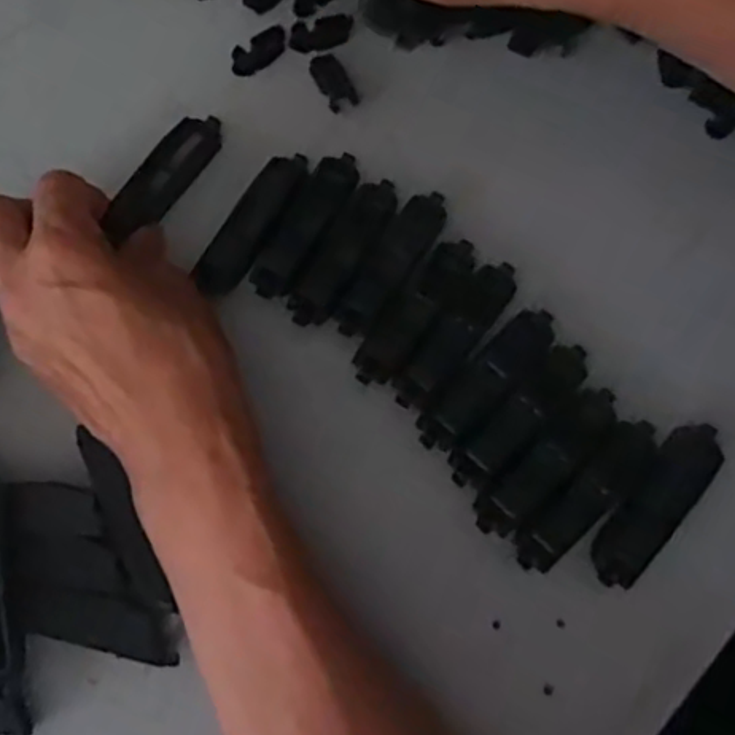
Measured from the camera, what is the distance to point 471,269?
378mm

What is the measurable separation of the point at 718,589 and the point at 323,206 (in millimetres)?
211

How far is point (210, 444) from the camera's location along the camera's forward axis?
29.6 centimetres

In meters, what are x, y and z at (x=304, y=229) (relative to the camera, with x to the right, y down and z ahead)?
(-0.026, -0.058, 0.370)

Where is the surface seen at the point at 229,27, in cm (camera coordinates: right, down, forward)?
(-6.4, -15.9, 39.9)

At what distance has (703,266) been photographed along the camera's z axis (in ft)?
1.305

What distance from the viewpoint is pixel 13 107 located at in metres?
0.383

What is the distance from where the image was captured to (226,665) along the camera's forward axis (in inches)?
11.64

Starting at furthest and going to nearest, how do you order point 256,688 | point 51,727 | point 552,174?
1. point 552,174
2. point 51,727
3. point 256,688

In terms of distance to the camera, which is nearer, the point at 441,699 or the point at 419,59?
the point at 441,699

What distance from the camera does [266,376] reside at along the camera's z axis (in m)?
0.354

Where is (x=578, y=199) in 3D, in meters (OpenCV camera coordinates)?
(0.091, -0.075, 0.404)

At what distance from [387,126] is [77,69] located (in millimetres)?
147

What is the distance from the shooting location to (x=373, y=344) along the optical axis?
36.1 centimetres

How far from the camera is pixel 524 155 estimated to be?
1.330 feet

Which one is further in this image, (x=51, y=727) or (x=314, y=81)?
(x=314, y=81)

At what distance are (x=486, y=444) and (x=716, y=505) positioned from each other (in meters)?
0.095

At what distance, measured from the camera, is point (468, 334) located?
36.8 centimetres

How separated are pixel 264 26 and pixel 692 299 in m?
0.222

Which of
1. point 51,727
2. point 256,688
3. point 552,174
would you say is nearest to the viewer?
point 256,688

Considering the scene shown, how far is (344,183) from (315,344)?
0.075 m

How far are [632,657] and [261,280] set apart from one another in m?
0.197

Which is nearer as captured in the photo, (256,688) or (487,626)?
(256,688)
